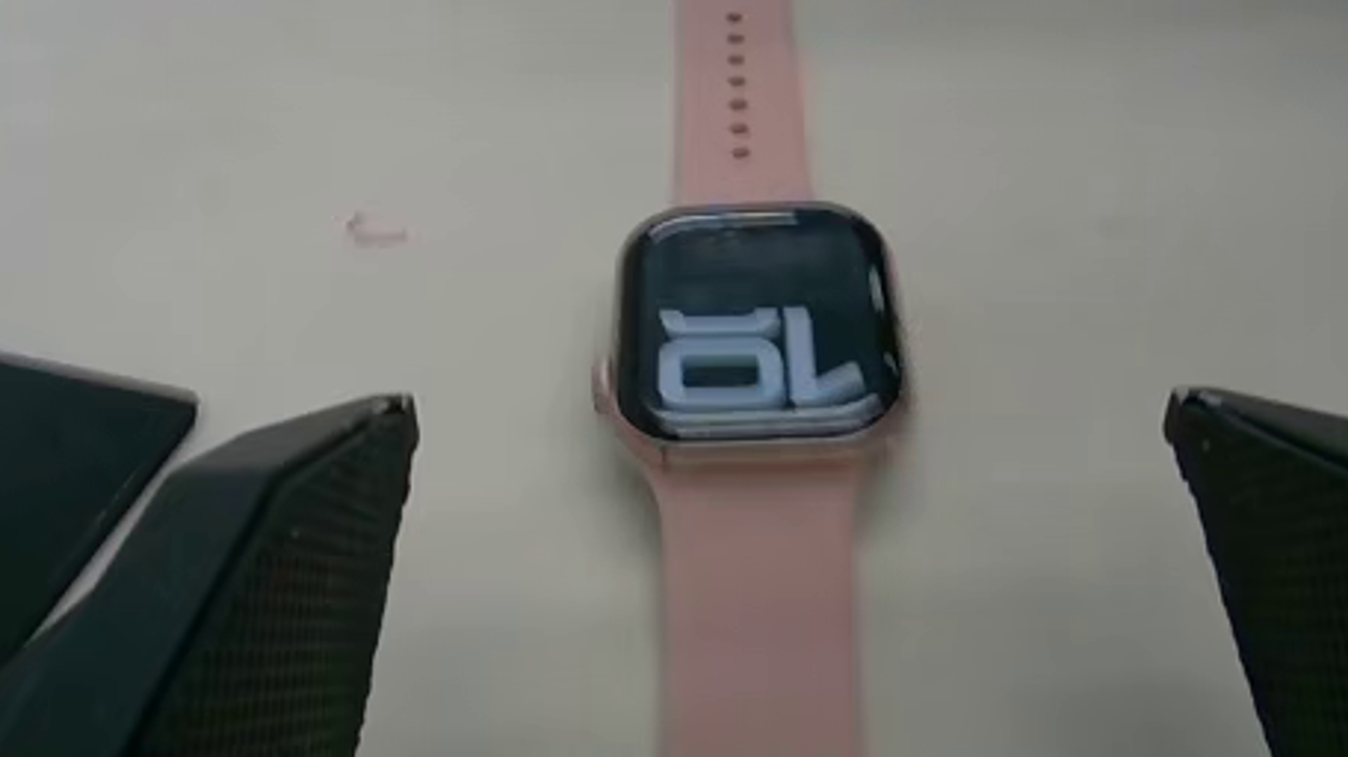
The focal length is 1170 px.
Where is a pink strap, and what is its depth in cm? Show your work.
Pixel: (740, 75)
Endpoints: (681, 60), (796, 60)
Size in the image = 796 - 681 = 115 px
Real size ≈ 2.2 cm
Depth = focal length × real size / size in the image = 1170 × 2.2 / 115 = 22.4 cm
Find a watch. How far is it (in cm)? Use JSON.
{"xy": [752, 377], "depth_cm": 14.0}
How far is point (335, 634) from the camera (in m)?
0.080
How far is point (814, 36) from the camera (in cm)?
21.8
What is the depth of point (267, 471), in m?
0.076
